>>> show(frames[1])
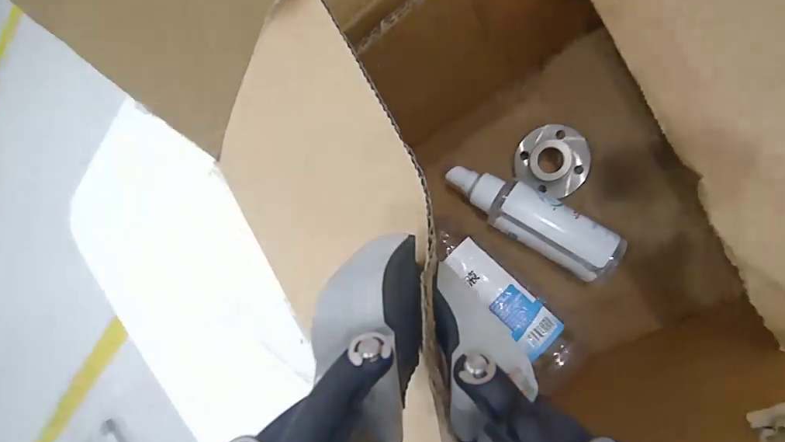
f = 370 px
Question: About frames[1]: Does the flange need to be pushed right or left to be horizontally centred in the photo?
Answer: Left

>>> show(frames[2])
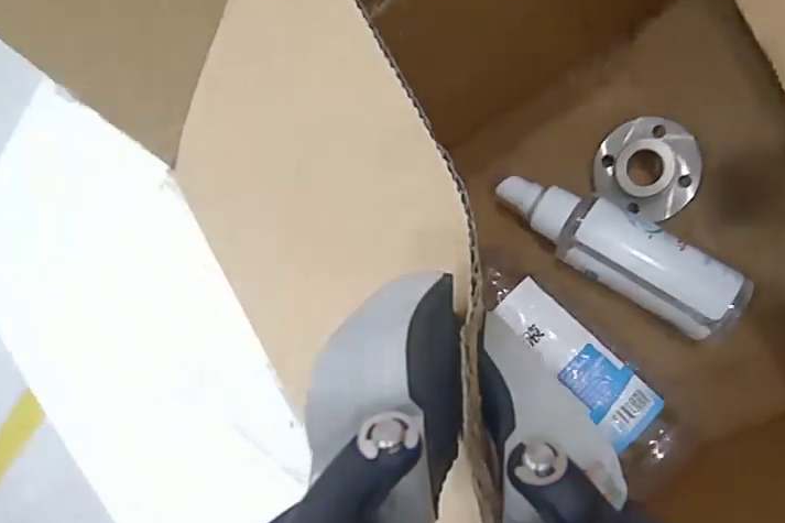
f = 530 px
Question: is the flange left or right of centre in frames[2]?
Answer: Right

